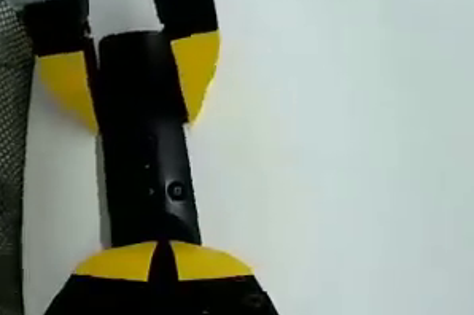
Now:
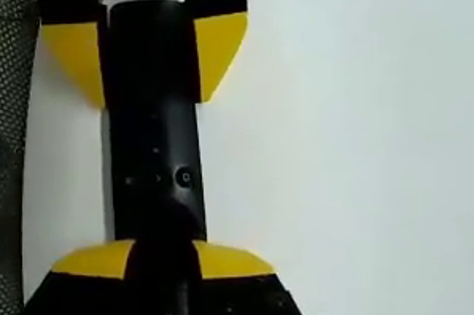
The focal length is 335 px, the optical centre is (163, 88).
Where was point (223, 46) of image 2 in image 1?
[201, 65]
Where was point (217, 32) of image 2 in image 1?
[193, 51]
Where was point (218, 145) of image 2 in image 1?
[208, 160]
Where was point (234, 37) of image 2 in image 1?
[210, 55]
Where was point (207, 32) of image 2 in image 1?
[184, 52]
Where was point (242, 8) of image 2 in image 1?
[213, 27]
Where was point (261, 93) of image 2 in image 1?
[246, 108]
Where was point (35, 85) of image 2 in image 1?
[32, 118]
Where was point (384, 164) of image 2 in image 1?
[378, 164]
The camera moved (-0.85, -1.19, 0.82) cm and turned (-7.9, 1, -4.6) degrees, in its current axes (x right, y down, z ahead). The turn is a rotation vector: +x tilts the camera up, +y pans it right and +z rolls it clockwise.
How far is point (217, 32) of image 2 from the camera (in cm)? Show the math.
In image 1: (193, 51)
Lens distortion: small
Corrected for the turn = (193, 51) rotated by (7.9, -1, 4.6) degrees = (193, 6)
Shift in y = 6 - 32 = -26 px
Pixels from centre = 6 - 88 = -82 px
Depth = (focal length × move down - pixels from centre × move ahead) / shift = (335 × (-1.19) - (-82) × 0.82) / (-26) = (-398.65 - (-67.24)) / (-26) = -331.41 / (-26) = 12.7 cm
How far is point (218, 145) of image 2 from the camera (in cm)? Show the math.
In image 1: (208, 160)
Lens distortion: small
Corrected for the turn = (208, 160) rotated by (7.9, -1, 4.6) degrees = (197, 116)
Shift in y = 116 - 145 = -29 px
Pixels from centre = 116 - 88 = 28 px
Depth = (focal length × move down - pixels from centre × move ahead) / shift = (335 × (-1.19) - 28 × 0.82) / (-29) = (-398.65 - 22.96) / (-29) = -421.61 / (-29) = 14.5 cm
